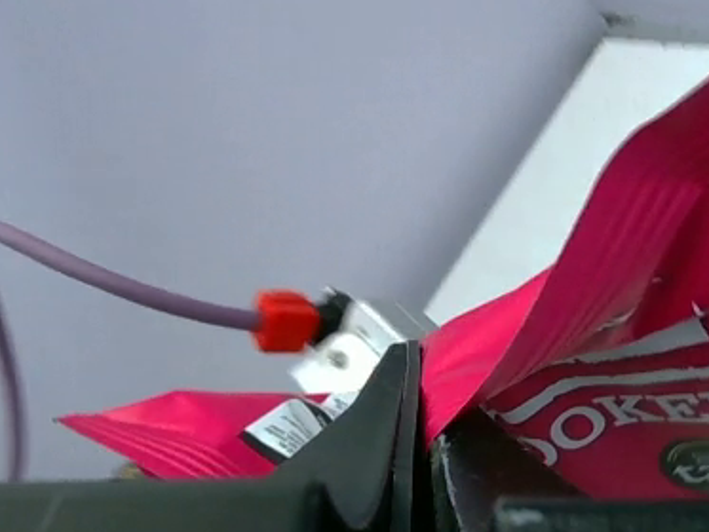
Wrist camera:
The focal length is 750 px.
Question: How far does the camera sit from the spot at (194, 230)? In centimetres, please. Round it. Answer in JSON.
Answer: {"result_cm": 73}

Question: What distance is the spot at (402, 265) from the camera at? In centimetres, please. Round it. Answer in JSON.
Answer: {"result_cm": 87}

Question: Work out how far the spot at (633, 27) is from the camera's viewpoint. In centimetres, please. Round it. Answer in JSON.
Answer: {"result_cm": 87}

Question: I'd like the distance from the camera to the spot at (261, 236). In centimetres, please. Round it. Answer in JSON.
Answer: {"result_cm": 77}

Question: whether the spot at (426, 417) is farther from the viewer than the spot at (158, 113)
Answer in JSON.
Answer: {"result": false}

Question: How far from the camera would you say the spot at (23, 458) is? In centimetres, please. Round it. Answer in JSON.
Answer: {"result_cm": 71}

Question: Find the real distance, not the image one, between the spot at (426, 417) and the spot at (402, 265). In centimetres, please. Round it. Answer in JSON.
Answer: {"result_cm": 77}

